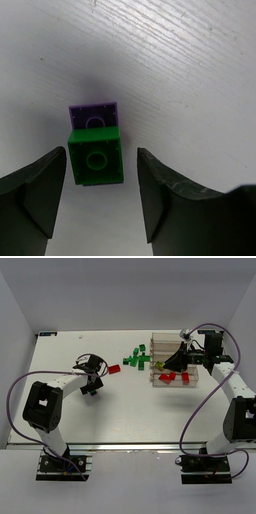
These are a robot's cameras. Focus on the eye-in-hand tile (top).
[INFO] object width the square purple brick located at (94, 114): 15 mm.
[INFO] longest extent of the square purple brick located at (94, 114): 30 mm.
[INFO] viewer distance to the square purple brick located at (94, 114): 140 mm.
